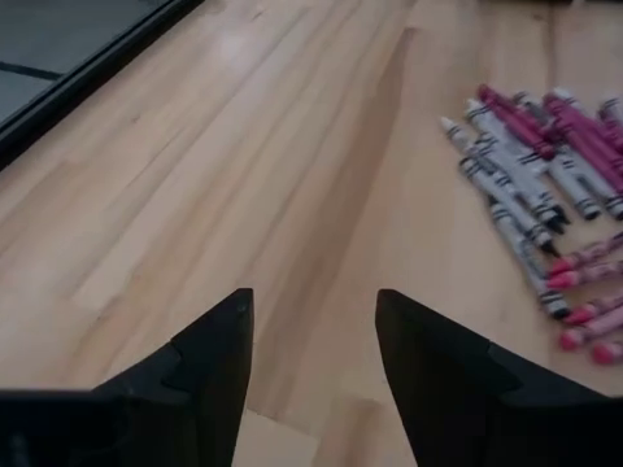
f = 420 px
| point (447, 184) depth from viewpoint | 30 cm |
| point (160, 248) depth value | 26 cm |
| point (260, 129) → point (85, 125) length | 15 cm |
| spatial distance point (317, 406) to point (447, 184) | 18 cm |
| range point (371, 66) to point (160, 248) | 26 cm |
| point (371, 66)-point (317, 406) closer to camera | Point (317, 406) |
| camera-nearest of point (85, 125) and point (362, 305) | Point (362, 305) |
